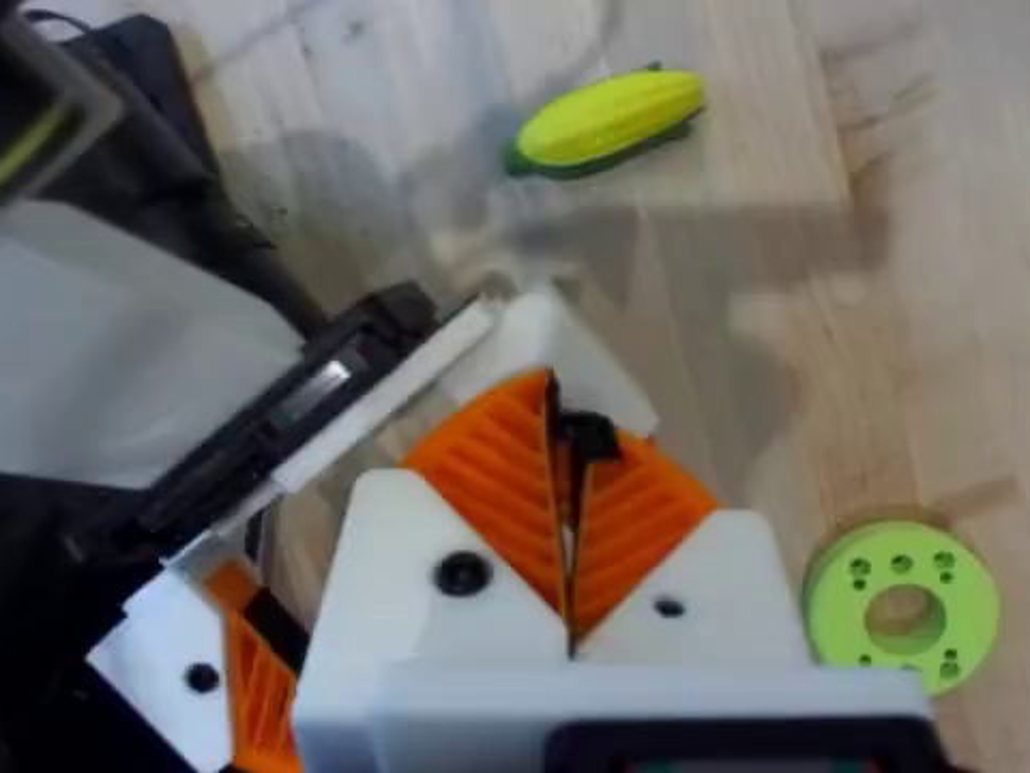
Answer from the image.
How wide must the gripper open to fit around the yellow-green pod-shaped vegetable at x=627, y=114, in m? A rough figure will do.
Roughly 0.03 m
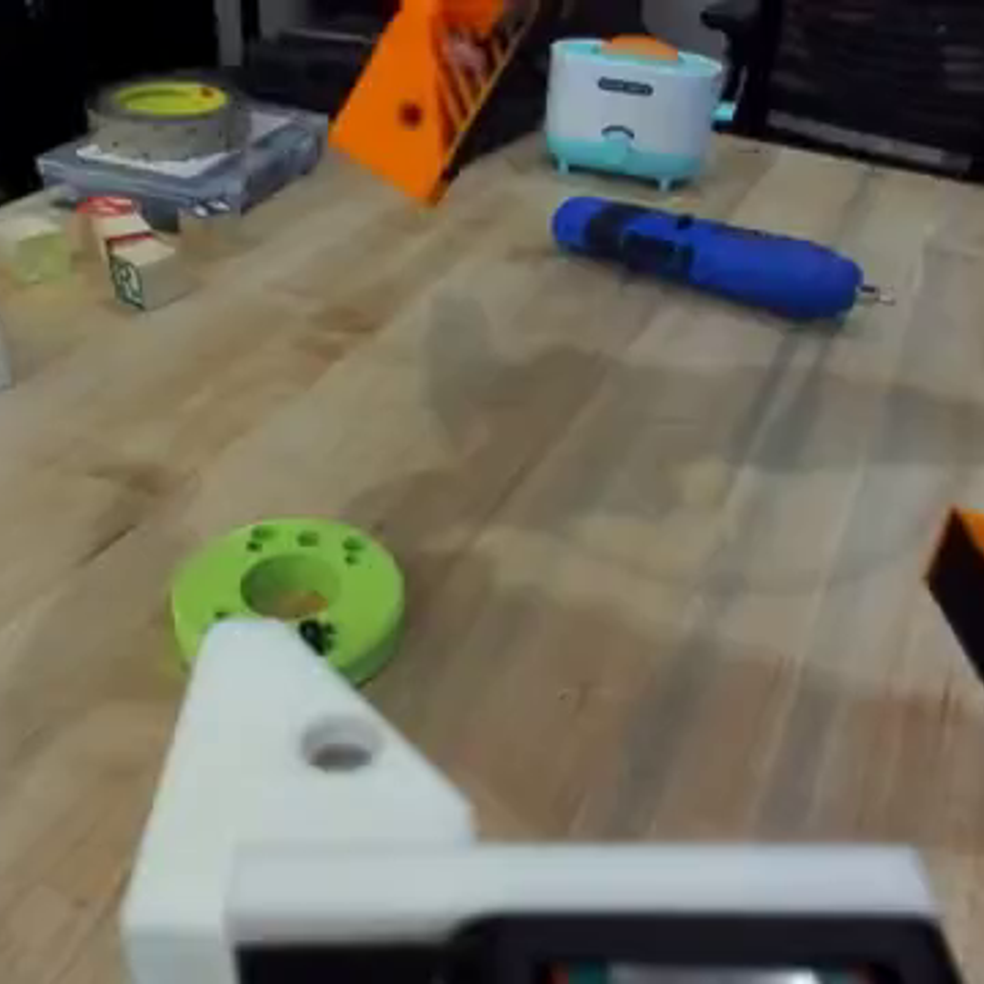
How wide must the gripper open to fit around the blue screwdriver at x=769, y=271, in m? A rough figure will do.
Roughly 0.04 m
